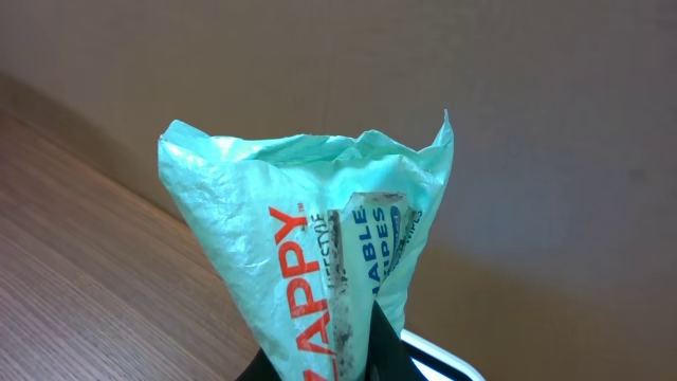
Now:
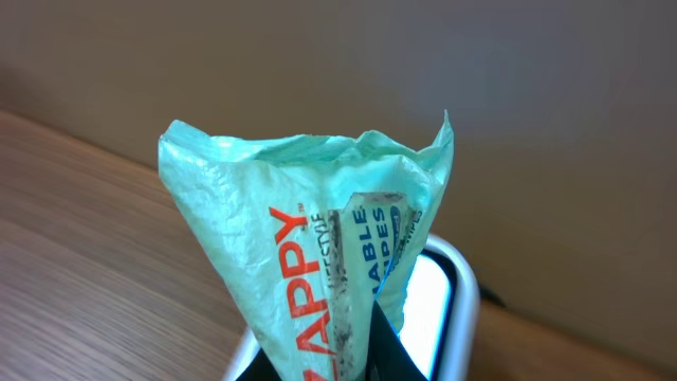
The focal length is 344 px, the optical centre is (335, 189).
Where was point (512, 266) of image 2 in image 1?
out of view
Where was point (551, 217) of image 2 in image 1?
[574, 359]
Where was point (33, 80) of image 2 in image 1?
[132, 158]
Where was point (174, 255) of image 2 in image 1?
[223, 333]
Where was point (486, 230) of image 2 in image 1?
[511, 358]
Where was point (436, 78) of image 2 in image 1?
[473, 226]
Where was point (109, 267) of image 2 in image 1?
[167, 336]
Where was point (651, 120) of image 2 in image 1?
[661, 295]
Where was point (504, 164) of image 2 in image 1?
[529, 305]
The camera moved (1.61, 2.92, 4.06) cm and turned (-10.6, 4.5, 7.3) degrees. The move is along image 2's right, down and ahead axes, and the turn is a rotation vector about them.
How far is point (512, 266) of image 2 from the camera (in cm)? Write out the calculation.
Same point in image 1: out of view, so can't triangulate
Depth ≈ 22.5 cm
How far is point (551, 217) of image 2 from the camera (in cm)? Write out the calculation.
Same point in image 1: (574, 359)
Lens distortion: small
Corrected for the turn = (574, 359) rotated by (10.6, -4.5, -7.3) degrees = (537, 254)
Parallax in y = 254 − 217 = 37 px
Pixels from centre = 254 − 189 = 65 px
Depth = (focal length × move down − pixels from centre × move ahead) / parallax = (344 × 2.92 − 65 × 4.06) / 37 = (1004.48 − 263.9) / 37 = 740.58 / 37 = 20.0 cm
